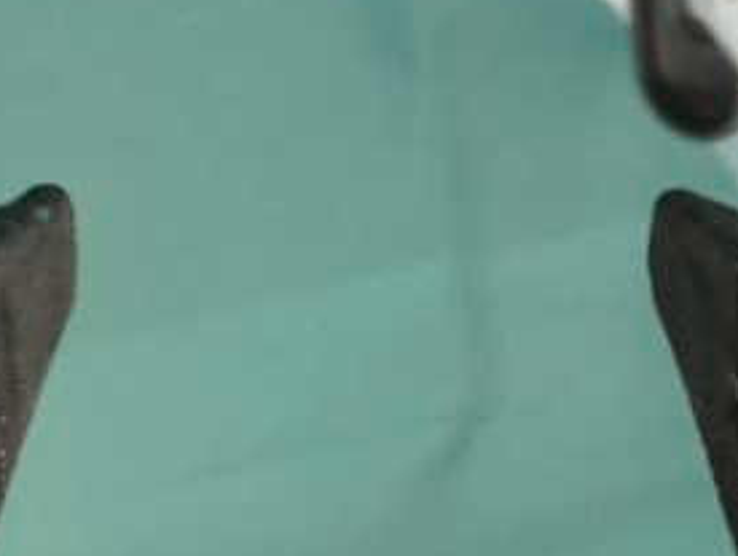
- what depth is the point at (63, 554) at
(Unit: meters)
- approximately 0.410 meters
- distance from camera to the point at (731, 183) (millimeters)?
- approximately 391 millimeters
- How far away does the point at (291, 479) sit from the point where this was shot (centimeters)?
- approximately 41.0 centimeters
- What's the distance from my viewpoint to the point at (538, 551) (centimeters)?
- approximately 43.4 centimeters
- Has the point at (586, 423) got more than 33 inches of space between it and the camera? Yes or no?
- no
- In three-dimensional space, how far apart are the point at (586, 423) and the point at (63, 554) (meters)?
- approximately 0.129 meters
